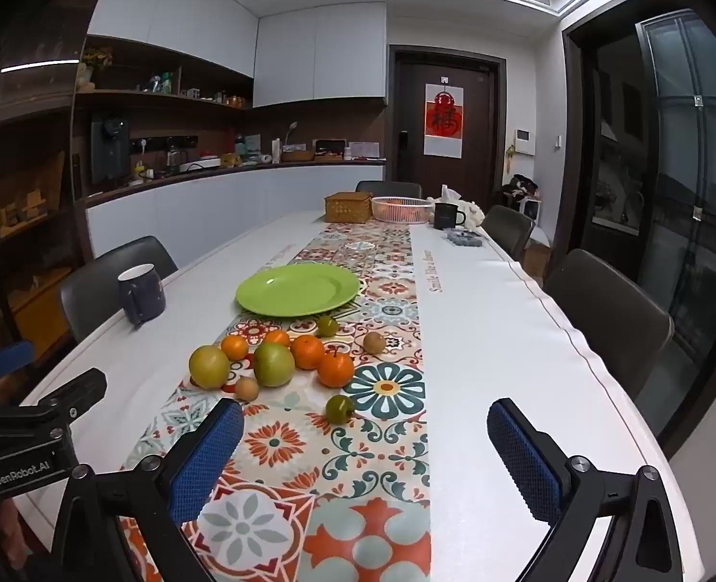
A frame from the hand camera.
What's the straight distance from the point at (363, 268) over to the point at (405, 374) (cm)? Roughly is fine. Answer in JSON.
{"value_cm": 36}
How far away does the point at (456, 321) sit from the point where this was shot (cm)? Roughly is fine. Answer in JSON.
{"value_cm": 45}
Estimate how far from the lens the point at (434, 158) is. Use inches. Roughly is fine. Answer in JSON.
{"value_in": 92}
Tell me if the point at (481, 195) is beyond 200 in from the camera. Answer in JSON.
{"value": false}
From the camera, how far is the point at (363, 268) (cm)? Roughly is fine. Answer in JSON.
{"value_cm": 66}
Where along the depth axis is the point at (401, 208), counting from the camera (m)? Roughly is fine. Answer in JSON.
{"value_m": 1.10}
